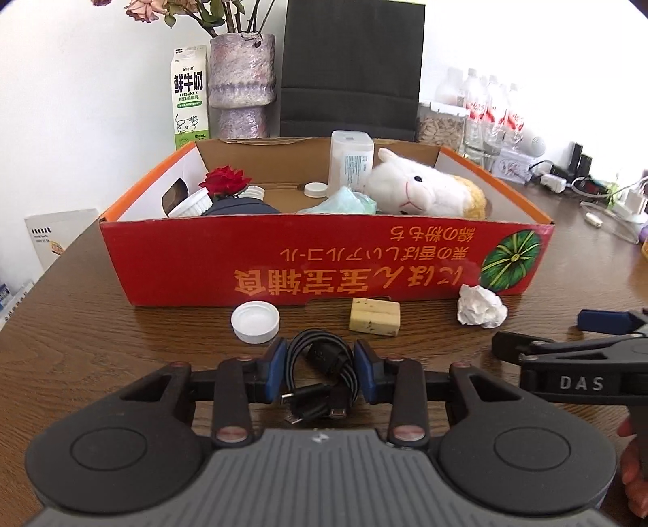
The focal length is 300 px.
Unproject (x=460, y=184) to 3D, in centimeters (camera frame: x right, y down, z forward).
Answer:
(11.6, -7.2, 22.7)

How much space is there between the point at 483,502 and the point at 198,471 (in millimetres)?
53

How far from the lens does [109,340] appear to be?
0.168 meters

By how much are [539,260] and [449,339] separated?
0.110 m

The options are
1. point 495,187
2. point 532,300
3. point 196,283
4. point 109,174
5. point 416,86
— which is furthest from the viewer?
point 109,174

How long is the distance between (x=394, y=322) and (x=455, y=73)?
65.2 centimetres

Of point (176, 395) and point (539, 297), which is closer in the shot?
point (176, 395)

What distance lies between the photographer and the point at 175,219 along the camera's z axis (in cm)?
15.3

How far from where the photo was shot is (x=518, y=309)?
0.698 ft

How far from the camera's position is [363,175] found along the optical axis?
290 mm

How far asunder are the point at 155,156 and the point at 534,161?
0.965 meters

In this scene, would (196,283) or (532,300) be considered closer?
(196,283)

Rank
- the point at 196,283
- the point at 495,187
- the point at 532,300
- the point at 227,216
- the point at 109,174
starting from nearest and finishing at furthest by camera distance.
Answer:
the point at 227,216 → the point at 196,283 → the point at 532,300 → the point at 495,187 → the point at 109,174

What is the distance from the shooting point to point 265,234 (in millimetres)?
166

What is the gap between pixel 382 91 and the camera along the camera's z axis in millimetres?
478

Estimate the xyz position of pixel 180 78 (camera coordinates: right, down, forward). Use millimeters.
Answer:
(-275, -374, 454)

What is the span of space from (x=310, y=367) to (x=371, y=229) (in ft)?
0.277

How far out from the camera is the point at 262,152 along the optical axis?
353 millimetres

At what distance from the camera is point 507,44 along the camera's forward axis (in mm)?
469

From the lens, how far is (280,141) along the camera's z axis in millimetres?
348

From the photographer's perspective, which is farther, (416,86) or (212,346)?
(416,86)

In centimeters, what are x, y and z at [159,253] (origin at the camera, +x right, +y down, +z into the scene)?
(-9.8, -1.1, 16.5)

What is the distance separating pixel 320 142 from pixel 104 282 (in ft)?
0.947
